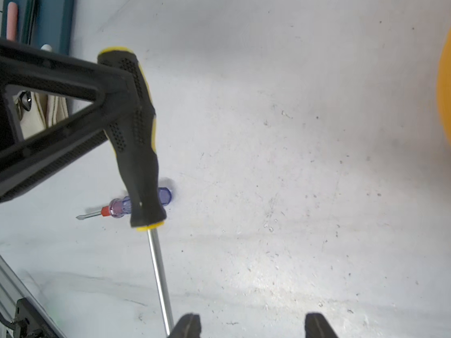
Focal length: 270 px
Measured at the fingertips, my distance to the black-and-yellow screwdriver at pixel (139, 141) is 8.5 cm.
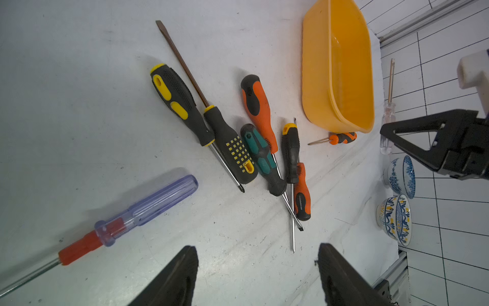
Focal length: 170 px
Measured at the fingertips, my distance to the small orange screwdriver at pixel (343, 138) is 33.6 cm.
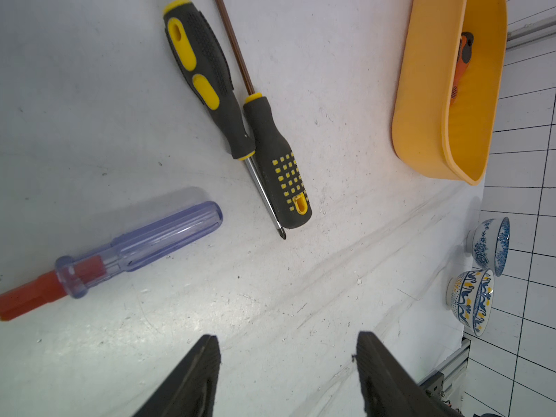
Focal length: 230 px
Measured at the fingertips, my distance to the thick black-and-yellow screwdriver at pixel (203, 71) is 13.2 cm.
